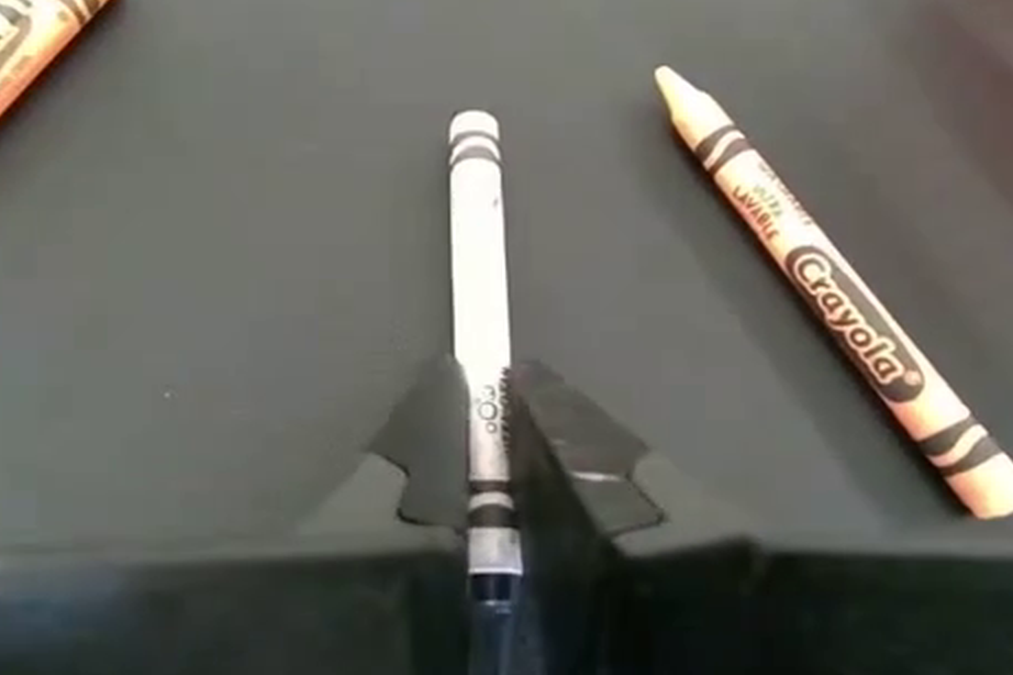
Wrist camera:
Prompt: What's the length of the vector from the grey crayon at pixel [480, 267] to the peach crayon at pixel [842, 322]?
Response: ~5.7 centimeters

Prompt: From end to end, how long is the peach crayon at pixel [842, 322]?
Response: ~8.9 centimeters

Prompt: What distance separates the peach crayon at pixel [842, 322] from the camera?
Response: ~11.1 centimeters

